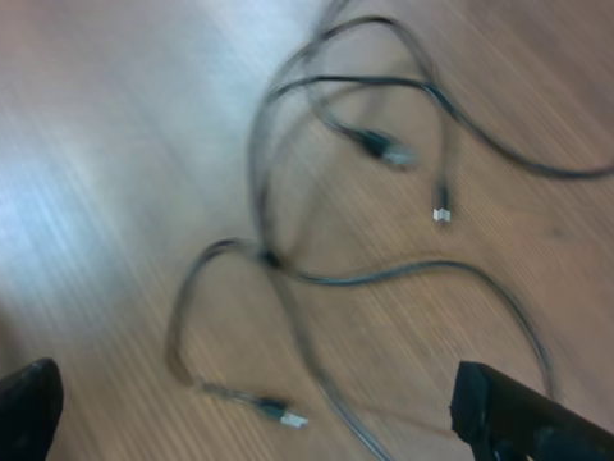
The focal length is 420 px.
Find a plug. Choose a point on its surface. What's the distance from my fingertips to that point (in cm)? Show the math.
Where the fingertips would meet: at (262, 381), depth ≈ 9.5 cm
Plug: at (379, 145), depth ≈ 27.0 cm
Forward = object depth - fingertip depth = 27.0 - 9.5 = 17.5 cm
Right of the fingertips ≈ 7.5 cm
Down from the fingertips ≈ -8.9 cm
Straight-line distance = sqrt(forward^2 + right^2 + down^2) = sqrt(17.5^2 + 7.5^2 + (-8.9)^2) = 21.0 cm
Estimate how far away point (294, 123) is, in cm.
28.2
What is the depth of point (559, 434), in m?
0.064
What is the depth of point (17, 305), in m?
0.310
